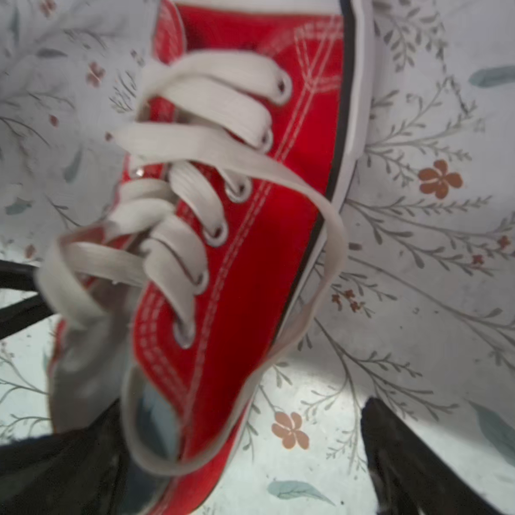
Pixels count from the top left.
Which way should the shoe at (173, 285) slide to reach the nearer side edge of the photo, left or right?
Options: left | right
left
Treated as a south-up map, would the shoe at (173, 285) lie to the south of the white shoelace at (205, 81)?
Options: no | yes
no
